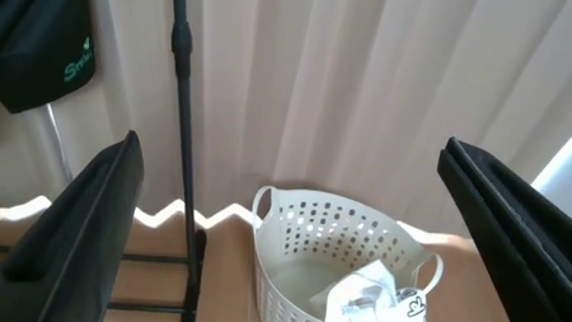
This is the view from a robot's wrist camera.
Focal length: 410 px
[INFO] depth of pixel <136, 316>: 116.0 cm.
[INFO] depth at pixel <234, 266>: 133.1 cm.
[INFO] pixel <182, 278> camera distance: 126.7 cm.
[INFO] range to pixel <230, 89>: 110.4 cm.
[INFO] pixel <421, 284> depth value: 103.6 cm.
